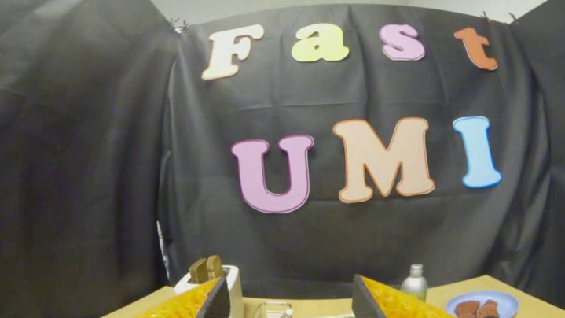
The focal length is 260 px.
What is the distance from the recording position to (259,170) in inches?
35.29

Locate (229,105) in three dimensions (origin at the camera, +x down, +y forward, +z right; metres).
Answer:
(-0.244, 0.981, -0.208)

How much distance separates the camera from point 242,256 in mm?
845

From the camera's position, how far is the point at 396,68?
909mm

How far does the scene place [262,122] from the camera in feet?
3.085

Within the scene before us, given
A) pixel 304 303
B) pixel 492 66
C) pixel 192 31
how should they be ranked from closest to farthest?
pixel 304 303 < pixel 492 66 < pixel 192 31

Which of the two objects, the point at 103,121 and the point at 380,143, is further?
the point at 380,143

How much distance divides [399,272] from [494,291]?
1.200ft

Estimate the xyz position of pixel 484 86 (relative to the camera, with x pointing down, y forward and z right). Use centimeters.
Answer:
(-39.0, 82.0, 85.9)

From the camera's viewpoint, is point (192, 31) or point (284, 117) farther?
point (192, 31)

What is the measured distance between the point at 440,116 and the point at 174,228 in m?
1.118

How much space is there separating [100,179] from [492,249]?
4.432 feet

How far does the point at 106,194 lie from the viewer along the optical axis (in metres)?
0.629

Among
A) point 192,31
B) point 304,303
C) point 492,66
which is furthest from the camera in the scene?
point 192,31

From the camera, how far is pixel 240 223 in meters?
0.871

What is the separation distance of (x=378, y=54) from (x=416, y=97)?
26.1 cm

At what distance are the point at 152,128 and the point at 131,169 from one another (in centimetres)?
22.2

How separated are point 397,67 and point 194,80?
2.790 ft

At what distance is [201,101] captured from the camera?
3.306 feet

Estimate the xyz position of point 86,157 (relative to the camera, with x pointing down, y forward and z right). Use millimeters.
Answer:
(-19, 578, -562)

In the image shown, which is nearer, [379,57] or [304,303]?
[304,303]

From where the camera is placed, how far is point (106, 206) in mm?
618

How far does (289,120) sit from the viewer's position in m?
0.920
